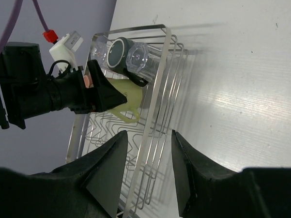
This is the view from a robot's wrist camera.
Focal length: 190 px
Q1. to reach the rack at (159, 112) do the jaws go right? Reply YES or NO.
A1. YES

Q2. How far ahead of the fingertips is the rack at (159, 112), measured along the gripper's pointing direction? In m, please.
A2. 0.225 m

